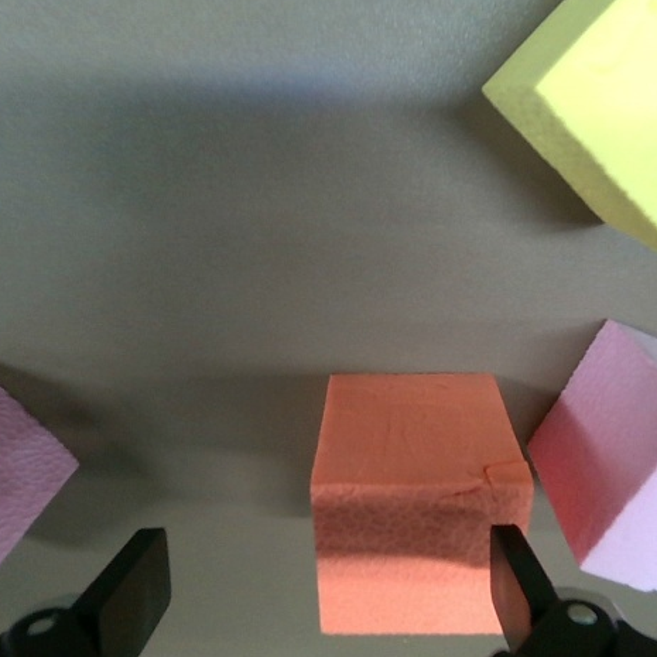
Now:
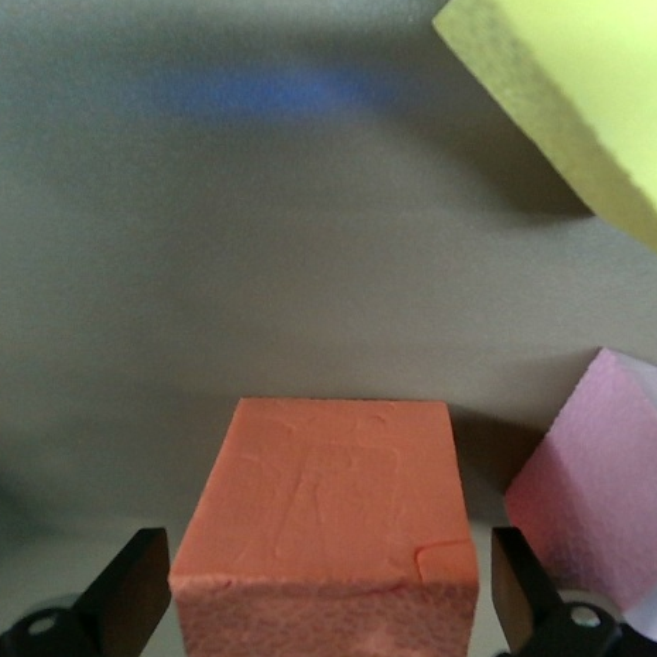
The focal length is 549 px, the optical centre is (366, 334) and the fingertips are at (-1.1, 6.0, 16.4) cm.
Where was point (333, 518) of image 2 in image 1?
[420, 449]
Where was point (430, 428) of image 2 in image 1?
[482, 391]
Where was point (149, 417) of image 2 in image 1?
[254, 392]
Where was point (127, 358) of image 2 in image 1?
[239, 345]
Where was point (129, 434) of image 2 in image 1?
[238, 407]
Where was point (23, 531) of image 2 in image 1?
[146, 494]
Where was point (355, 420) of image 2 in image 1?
[423, 387]
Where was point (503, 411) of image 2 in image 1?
[531, 376]
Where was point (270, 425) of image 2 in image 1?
[358, 392]
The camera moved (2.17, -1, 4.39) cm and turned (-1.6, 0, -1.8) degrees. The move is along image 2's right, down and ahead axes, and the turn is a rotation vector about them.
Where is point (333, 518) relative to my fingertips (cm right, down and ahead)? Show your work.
Same point in image 1: (420, 449)
Lens distortion: small
With the camera's turn undone = (420, 449) rotated by (1.6, 0, 1.8) degrees = (416, 435)
Disparity in x = 416 - 333 = 83 px
Pixels from centre = 416 - 366 = 50 px
Depth = (focal length * move right - pixels from centre * move ahead) / disparity = (549 * 2.17 - 50 * 4.39) / 83 = (1191.33 - 219.5) / 83 = 971.83 / 83 = 11.7 cm
Right of the camera = (x - centre x) * depth / focal length = (333 - 366) * 11.7 / 549 = -0.7 cm
Down from the camera = (y - centre y) * depth / focal length = (518 - 334) * 11.7 / 549 = 3.9 cm
From the fingertips = (right, down, depth) - fingertips = (-0.7, 3.9, 11.7) - (-1.1, 6.0, 16.4) = (0.4, -2.1, -4.7) cm
Is that point where the fingertips would close? no
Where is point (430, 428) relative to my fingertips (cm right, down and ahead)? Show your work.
Same point in image 1: (482, 391)
Lens distortion: small
With the camera's turn undone = (482, 391) rotated by (1.6, 0, 1.8) degrees = (480, 379)
Disparity in x = 480 - 430 = 50 px
Pixels from centre = 480 - 366 = 114 px
Depth = (focal length * move right - pixels from centre * move ahead) / disparity = (549 * 2.17 - 114 * 4.39) / 50 = (1191.33 - 500.46) / 50 = 690.87 / 50 = 13.8 cm
Right of the camera = (x - centre x) * depth / focal length = (430 - 366) * 13.8 / 549 = 1.6 cm
Down from the camera = (y - centre y) * depth / focal length = (428 - 334) * 13.8 / 549 = 2.4 cm
From the fingertips = (right, down, depth) - fingertips = (1.6, 2.4, 13.8) - (-1.1, 6.0, 16.4) = (2.7, -3.6, -2.6) cm
Is that point where the fingertips would close? no
